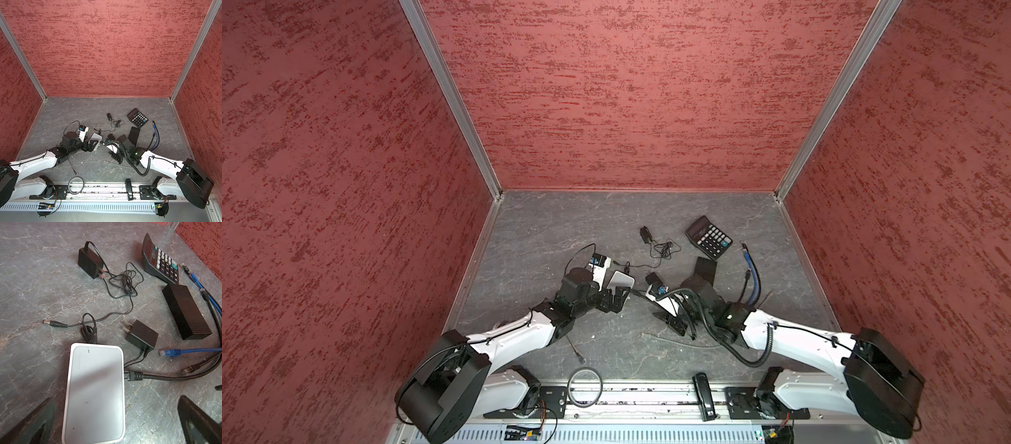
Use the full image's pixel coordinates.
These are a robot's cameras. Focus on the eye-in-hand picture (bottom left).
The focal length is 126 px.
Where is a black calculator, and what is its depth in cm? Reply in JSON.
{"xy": [161, 262], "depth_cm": 36.8}
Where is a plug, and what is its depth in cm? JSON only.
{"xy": [134, 376], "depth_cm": 17.8}
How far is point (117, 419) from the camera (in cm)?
14.7
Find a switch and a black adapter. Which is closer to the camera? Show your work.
Switch: pixel (94, 395), depth ~ 14.7 cm
Black adapter: pixel (142, 335), depth ~ 21.8 cm
Comparison: 14.7 < 21.8
Answer: switch
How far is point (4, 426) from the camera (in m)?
0.133
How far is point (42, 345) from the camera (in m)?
0.182
